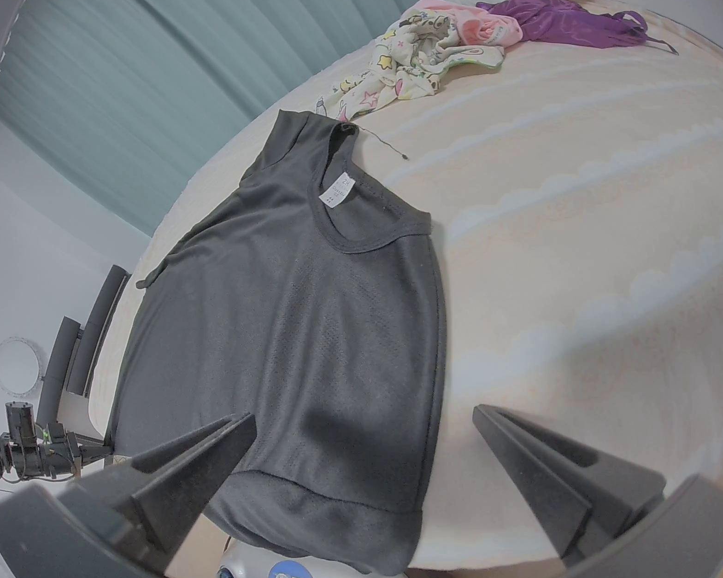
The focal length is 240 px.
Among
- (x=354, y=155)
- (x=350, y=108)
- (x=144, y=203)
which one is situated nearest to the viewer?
(x=354, y=155)

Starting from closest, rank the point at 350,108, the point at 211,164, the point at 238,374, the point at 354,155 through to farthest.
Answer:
1. the point at 238,374
2. the point at 354,155
3. the point at 350,108
4. the point at 211,164

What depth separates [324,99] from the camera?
0.947 feet

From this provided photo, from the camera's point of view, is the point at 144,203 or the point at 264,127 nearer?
the point at 264,127

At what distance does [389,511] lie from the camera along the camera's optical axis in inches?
2.76

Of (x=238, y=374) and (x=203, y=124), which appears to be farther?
(x=203, y=124)

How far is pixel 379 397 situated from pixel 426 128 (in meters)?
0.223

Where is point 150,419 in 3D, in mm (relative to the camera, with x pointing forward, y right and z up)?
(205, -257, -157)

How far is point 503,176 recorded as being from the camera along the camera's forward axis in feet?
0.421

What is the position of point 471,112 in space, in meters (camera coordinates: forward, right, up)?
(0.175, 0.099, 0.160)

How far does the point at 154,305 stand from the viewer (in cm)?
36.3

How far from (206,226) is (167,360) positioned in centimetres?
23.3

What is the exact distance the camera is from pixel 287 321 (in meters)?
0.153

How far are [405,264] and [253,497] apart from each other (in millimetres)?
160

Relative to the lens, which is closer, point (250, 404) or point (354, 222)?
point (250, 404)

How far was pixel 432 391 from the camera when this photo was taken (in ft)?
0.294

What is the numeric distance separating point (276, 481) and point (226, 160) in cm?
94.2

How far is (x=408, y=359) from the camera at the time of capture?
4.01 inches

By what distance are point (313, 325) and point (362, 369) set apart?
0.148 ft

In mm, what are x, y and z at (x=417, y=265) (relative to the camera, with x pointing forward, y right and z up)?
(123, 29, 12)

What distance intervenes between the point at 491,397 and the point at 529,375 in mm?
17

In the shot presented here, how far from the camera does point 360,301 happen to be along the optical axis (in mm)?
131

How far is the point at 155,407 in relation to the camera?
208 millimetres
